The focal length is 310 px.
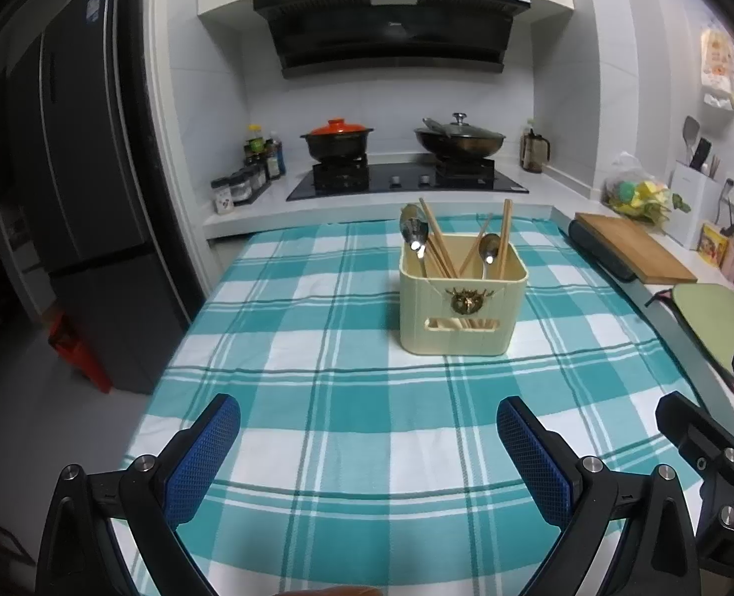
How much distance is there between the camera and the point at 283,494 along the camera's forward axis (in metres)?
0.265

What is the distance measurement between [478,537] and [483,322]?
0.261 metres

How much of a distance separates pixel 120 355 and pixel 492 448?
1515 mm

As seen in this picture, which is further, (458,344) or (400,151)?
(400,151)

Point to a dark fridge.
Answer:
[84, 204]

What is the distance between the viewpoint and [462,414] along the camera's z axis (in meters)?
0.333

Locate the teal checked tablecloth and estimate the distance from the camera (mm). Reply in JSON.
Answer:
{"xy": [369, 393], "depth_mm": 371}

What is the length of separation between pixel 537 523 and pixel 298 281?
0.559 meters

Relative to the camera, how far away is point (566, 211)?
71.5cm

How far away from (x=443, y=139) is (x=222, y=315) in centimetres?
79.7

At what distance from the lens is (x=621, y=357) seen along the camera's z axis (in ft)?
1.177

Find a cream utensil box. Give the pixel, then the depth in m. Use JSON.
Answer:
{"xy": [461, 308], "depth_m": 0.360}

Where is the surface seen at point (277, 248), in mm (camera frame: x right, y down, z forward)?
(-219, -123, 731)

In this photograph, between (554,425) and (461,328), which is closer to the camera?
(554,425)

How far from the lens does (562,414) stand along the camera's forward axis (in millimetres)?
307

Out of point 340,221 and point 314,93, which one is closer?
point 340,221

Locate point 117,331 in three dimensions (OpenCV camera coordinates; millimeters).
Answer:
(-1062, 129, 989)

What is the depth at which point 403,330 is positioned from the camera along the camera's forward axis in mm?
412

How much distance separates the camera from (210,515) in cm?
23.6

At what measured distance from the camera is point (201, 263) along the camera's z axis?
0.817 meters
